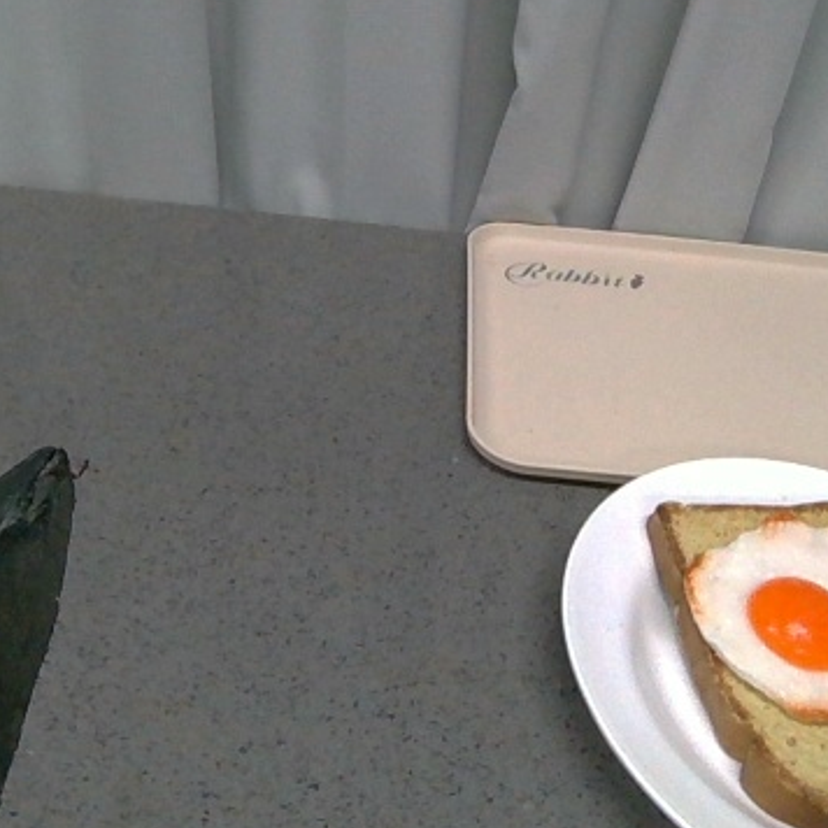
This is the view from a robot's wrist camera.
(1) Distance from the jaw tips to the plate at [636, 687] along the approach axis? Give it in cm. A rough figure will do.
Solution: 17 cm.
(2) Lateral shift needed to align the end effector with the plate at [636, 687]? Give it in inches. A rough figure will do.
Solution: Right 4 in.
